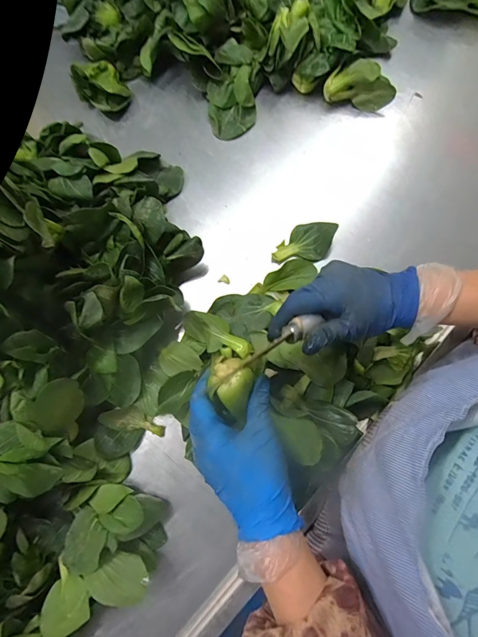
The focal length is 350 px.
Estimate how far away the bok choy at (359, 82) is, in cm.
51.1
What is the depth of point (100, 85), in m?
0.494
